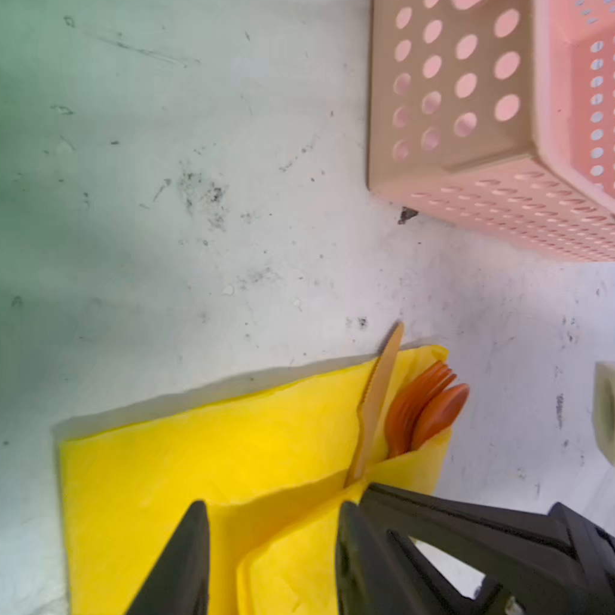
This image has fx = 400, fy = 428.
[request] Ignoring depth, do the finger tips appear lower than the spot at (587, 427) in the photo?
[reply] Yep.
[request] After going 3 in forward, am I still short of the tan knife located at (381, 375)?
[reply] yep
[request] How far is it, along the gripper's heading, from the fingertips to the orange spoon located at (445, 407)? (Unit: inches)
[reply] Approx. 4.2 in.
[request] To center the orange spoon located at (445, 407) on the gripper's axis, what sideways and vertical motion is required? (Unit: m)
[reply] You'd move 0.092 m right and 0.060 m down.
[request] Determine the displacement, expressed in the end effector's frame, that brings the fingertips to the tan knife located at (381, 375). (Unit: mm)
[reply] The gripper should go 54 mm right, 36 mm down and 103 mm forward.
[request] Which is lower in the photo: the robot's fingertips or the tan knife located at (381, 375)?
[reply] The robot's fingertips are lower in the photo.
